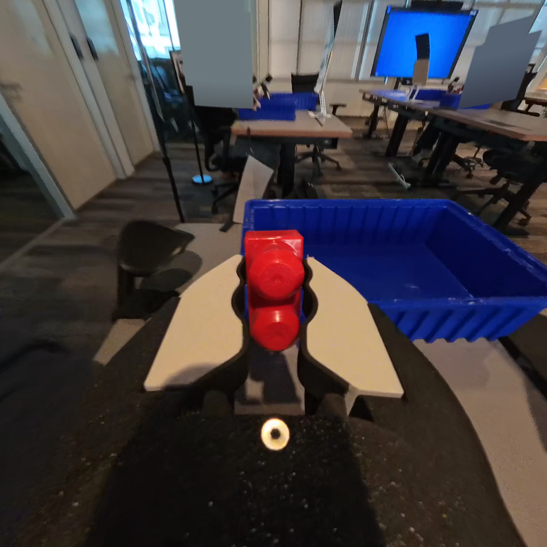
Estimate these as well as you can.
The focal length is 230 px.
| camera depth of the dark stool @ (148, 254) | 35.0 centimeters |
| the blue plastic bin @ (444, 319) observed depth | 30.4 centimeters |
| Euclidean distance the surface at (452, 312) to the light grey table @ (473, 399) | 10.7 centimeters |
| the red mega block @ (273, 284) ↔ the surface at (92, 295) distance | 165.9 centimeters |
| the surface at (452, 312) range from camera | 28.9 centimeters |
